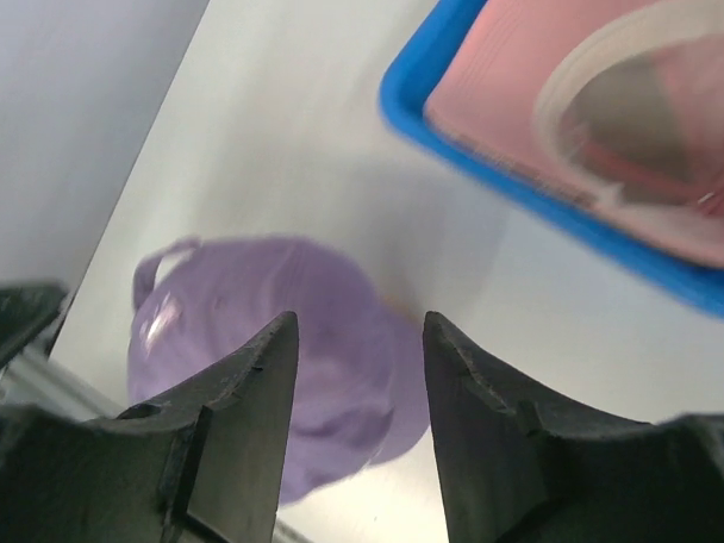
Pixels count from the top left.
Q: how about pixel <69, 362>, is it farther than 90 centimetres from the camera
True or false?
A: False.
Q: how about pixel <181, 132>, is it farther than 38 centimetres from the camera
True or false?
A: True.
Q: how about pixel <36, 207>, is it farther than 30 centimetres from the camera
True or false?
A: True.
